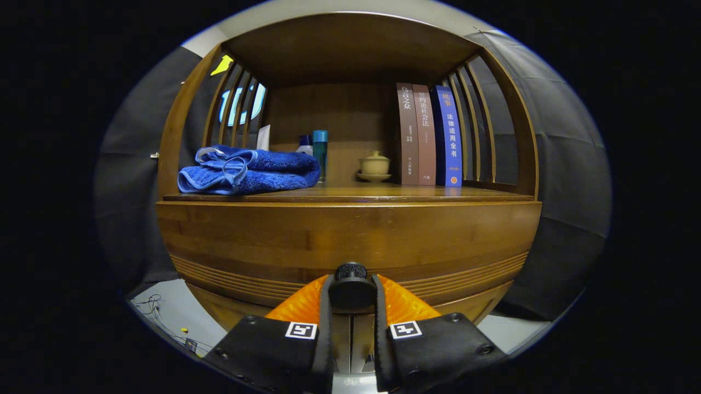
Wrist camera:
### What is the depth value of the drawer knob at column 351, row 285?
About 11.1 centimetres.

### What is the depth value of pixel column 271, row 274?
About 13.9 centimetres.

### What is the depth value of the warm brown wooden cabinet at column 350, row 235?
About 13.7 centimetres.

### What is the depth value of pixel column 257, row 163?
About 17.8 centimetres.

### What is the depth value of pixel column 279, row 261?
About 13.8 centimetres.

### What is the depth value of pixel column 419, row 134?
About 32.5 centimetres.

